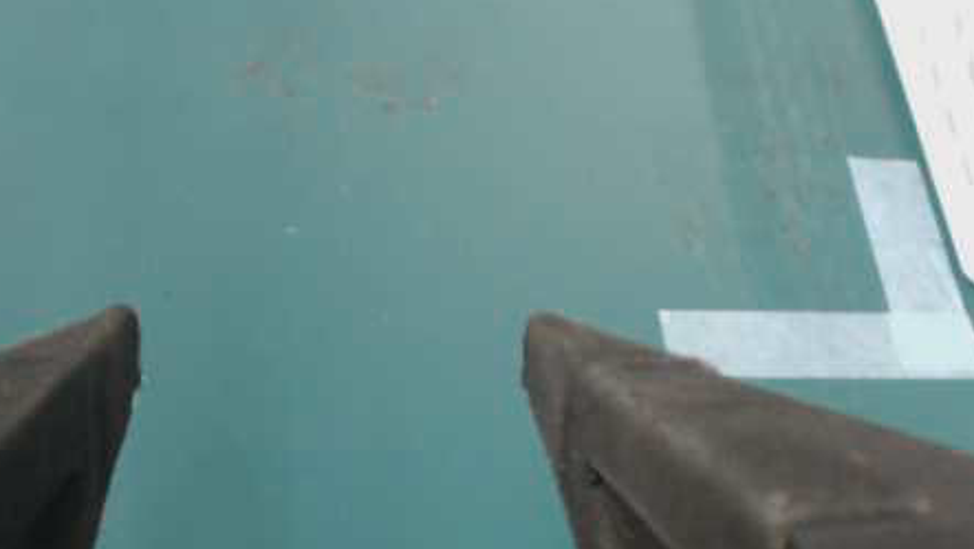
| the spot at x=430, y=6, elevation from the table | 0.0 centimetres |
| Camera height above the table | 25.3 centimetres |
